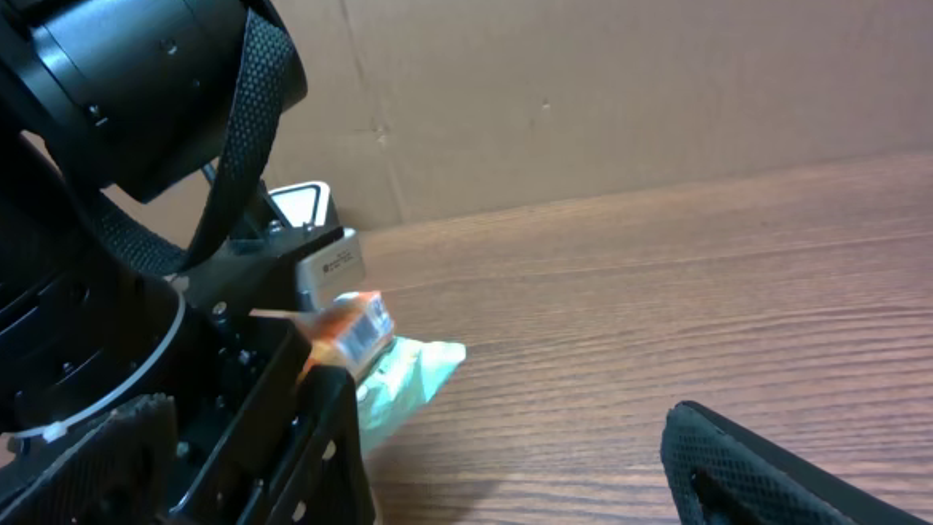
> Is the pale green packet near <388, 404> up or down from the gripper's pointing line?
down
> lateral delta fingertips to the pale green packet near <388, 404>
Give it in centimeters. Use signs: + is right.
-1.3
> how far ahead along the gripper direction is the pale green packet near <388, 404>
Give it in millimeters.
96
